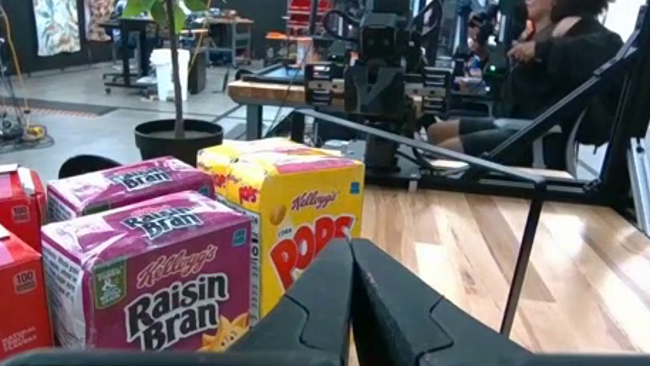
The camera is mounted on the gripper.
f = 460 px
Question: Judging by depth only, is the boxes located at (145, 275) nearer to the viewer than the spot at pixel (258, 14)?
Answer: yes

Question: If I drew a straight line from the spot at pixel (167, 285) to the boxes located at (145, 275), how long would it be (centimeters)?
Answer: approximately 1 centimeter

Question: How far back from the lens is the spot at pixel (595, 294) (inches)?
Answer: approximately 20 inches

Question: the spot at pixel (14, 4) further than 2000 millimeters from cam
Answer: yes

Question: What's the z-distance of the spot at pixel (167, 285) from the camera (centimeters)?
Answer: approximately 18 centimeters

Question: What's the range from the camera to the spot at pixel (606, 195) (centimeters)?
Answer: approximately 75 centimeters

